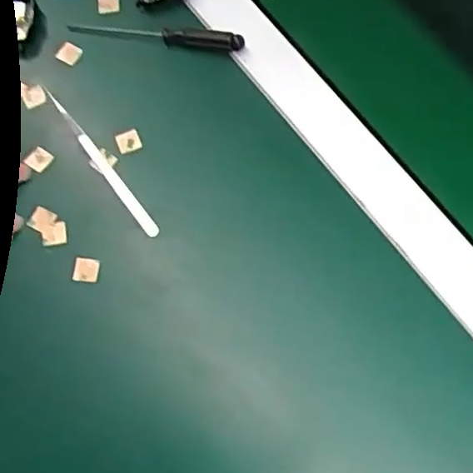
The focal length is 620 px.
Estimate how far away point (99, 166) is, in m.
0.424
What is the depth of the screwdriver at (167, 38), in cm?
46.3
